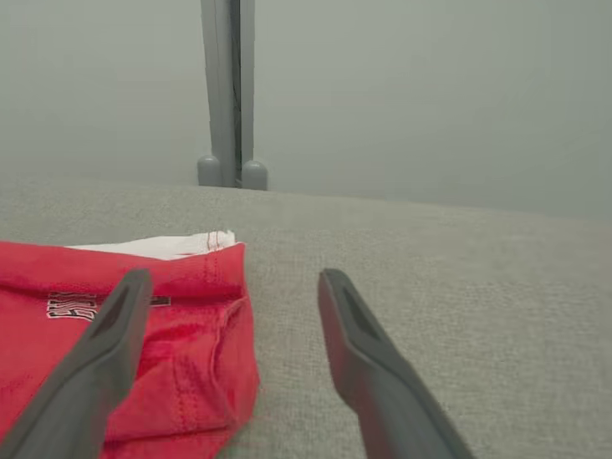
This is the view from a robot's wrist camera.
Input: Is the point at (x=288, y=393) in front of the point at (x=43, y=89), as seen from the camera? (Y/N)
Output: Y
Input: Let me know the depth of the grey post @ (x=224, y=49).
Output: 56.0 centimeters
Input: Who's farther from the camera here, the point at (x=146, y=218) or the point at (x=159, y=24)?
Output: The point at (x=159, y=24)
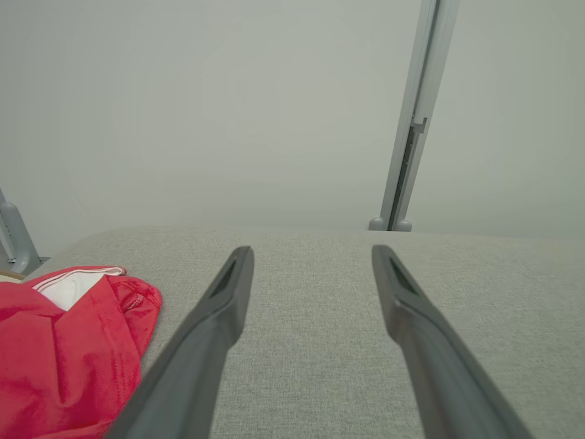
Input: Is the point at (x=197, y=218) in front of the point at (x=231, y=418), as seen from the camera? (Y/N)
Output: N
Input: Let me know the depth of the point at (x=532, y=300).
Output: 30.4 centimeters
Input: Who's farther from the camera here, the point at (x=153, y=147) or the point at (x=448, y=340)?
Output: The point at (x=153, y=147)
